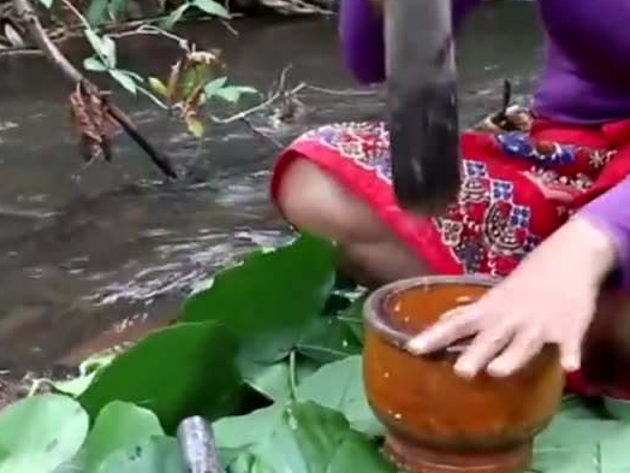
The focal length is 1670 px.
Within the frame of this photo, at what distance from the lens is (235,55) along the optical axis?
13.3 ft

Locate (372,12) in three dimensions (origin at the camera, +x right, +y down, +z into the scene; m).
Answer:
(0.06, -0.22, 1.64)

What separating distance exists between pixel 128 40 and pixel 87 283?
165cm

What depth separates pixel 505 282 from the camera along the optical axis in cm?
138

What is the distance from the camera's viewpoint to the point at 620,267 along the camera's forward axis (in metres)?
1.43

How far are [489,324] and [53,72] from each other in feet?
8.71

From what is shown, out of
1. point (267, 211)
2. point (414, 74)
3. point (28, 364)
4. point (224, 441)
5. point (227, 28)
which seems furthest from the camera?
point (227, 28)

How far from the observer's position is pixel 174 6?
4.35 m

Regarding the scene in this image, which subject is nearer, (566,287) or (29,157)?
(566,287)

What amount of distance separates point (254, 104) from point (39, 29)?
3.09ft

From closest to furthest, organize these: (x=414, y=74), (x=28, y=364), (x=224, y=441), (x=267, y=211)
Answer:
(x=414, y=74) → (x=224, y=441) → (x=28, y=364) → (x=267, y=211)

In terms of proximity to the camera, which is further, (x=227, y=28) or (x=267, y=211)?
(x=227, y=28)

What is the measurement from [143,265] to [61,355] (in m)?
0.39

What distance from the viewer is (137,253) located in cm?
278

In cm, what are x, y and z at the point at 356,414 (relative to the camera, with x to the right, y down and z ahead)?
(4, 17, 162)

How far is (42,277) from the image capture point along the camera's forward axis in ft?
8.71

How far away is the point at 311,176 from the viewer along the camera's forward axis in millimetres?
1764

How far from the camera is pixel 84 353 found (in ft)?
7.73

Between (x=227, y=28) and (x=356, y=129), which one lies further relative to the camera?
(x=227, y=28)

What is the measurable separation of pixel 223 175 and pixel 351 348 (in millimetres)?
1439

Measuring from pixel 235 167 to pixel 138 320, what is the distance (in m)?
0.82

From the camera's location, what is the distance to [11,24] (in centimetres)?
321

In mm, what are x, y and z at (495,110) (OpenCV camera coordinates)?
(373, -261, 3426)
